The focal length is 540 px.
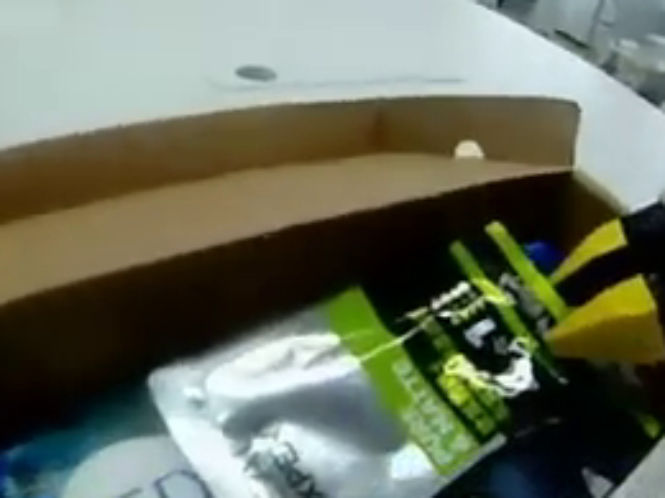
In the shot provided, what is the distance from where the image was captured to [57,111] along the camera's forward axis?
1.256 feet

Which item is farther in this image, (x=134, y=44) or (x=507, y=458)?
(x=134, y=44)

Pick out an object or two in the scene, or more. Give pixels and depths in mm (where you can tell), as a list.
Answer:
- white carton (648,496): 141 mm
- shoe box (216,228)
- silver-and-green soft pouch (328,445): 159 mm

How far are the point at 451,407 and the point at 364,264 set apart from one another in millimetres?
60

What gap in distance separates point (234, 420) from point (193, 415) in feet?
0.042

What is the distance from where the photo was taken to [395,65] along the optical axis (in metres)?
0.584

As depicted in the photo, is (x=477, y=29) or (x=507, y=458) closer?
(x=507, y=458)

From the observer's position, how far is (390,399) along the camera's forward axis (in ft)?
0.559

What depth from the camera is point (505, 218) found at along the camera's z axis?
0.773 feet

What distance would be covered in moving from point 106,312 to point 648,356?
181mm

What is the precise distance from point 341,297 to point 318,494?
70 millimetres

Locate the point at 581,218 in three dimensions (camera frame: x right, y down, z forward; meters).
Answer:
(0.124, -0.018, 0.249)

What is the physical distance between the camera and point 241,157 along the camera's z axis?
31.5cm

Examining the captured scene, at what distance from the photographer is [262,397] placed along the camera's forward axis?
164mm

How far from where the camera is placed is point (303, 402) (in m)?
0.165

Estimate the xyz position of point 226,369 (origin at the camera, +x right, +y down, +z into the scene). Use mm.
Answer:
(-34, 38, 167)

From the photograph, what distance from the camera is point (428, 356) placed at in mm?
183
